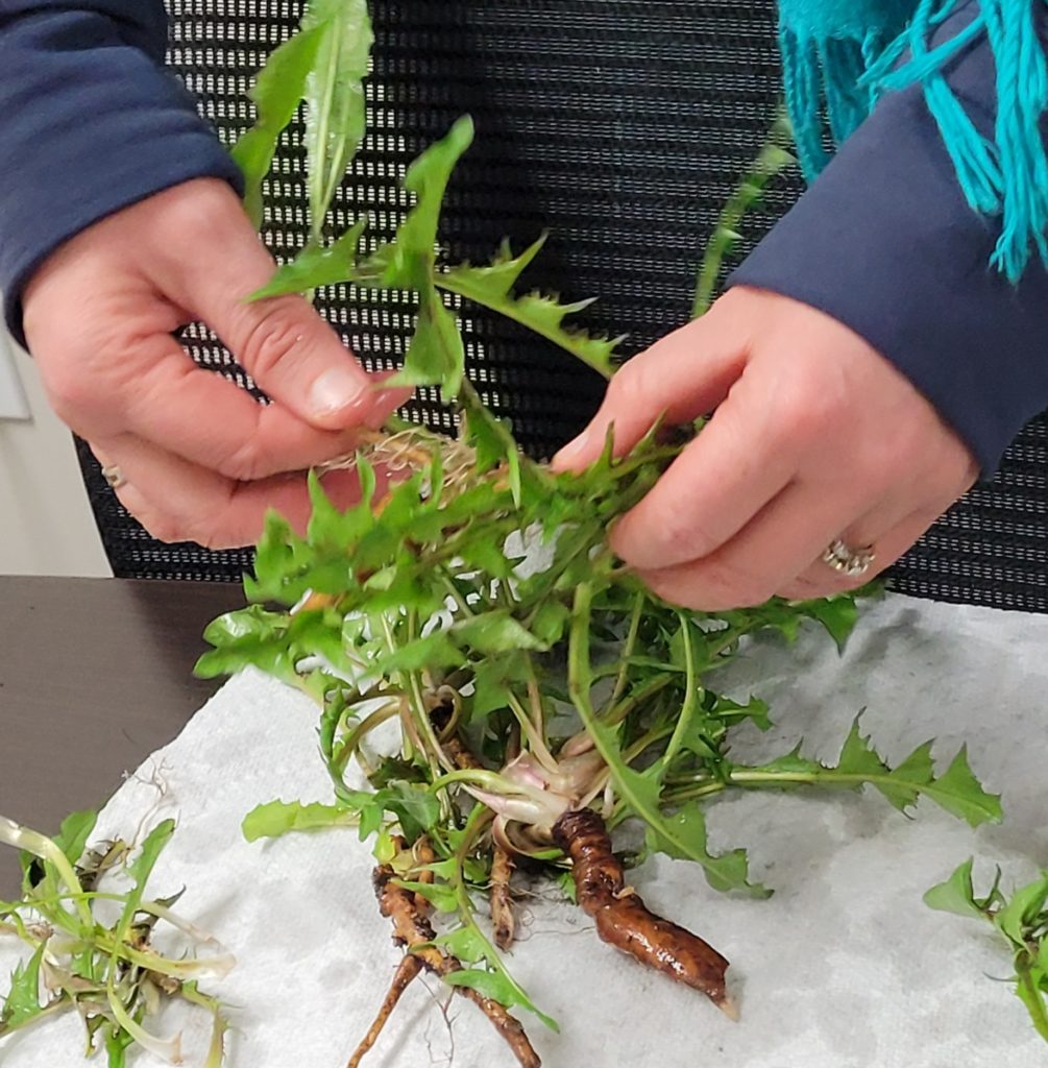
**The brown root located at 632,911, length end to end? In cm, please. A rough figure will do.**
6

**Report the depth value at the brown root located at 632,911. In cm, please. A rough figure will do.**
48

